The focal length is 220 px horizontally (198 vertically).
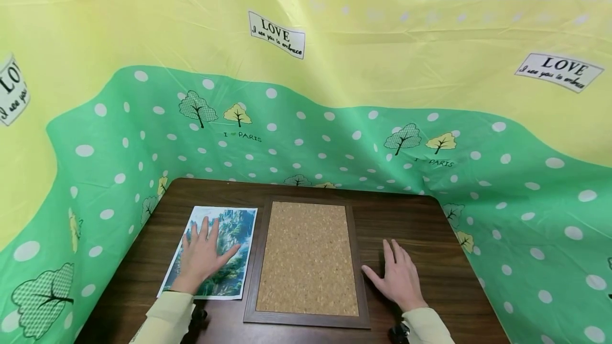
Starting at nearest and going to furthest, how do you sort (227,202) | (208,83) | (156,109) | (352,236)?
1. (208,83)
2. (156,109)
3. (352,236)
4. (227,202)

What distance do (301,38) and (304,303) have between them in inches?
25.21

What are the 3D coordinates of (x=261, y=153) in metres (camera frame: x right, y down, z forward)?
(-0.116, -0.069, 0.709)

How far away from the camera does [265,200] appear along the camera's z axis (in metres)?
0.766

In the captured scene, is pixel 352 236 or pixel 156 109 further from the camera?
pixel 352 236

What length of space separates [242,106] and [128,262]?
0.560 metres

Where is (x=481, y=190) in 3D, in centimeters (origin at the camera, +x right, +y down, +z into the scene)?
(53.6, 5.8, 65.1)

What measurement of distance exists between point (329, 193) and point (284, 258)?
318 mm

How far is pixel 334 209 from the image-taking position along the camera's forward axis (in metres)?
0.763

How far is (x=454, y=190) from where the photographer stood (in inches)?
28.57

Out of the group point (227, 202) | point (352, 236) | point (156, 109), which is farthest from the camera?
point (227, 202)

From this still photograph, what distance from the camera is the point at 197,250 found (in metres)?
0.524

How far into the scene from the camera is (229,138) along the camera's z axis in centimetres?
66.8

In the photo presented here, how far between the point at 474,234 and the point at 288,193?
0.583m

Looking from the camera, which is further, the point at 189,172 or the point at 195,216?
the point at 189,172

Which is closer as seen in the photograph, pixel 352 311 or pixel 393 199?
pixel 352 311

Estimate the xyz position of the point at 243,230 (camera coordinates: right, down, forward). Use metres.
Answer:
(-0.171, 0.203, 0.698)

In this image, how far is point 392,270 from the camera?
0.545m

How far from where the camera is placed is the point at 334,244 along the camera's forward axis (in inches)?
26.37

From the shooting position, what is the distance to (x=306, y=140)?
65.2 centimetres

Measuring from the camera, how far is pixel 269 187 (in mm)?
826

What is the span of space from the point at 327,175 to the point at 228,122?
1.228 ft

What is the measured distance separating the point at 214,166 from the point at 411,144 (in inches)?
25.42
